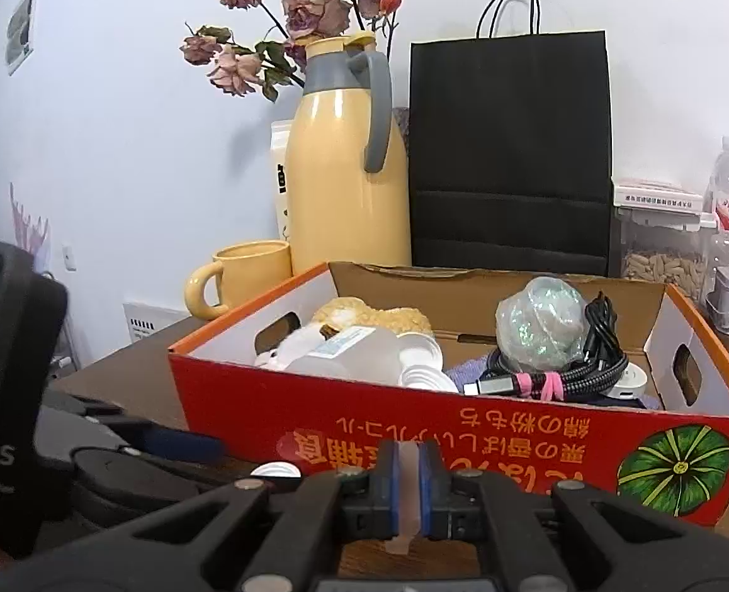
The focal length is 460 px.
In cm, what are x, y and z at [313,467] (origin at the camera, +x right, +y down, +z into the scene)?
(-3.0, 9.5, 25.0)

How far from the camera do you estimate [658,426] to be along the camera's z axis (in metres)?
0.167

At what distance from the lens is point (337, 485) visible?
9.0 cm

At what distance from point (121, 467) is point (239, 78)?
0.538 meters

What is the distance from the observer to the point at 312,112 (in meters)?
0.474

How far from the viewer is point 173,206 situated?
102.3 cm

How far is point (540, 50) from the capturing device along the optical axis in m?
0.458

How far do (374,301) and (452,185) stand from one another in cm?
20.4

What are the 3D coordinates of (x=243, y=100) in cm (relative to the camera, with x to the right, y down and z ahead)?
(-23.8, -38.2, 83.7)

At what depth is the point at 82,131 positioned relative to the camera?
1.179m

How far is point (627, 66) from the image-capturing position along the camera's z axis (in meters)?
0.493

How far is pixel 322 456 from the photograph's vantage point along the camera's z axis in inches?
9.59

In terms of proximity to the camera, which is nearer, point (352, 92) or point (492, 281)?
point (492, 281)

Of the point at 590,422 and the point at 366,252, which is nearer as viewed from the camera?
the point at 590,422

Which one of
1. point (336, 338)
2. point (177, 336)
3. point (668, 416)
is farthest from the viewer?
point (177, 336)

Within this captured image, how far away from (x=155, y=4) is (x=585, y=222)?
107.3 centimetres

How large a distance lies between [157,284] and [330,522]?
119.9 cm

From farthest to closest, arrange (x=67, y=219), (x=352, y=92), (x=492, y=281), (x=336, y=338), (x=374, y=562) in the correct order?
(x=67, y=219)
(x=352, y=92)
(x=492, y=281)
(x=336, y=338)
(x=374, y=562)

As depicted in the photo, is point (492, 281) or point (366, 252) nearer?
point (492, 281)

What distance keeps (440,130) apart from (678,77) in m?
0.331

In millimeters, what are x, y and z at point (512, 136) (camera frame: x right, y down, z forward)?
(169, -189, 507)

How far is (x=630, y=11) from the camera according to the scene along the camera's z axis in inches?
18.22

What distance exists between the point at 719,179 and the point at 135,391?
2.242 ft
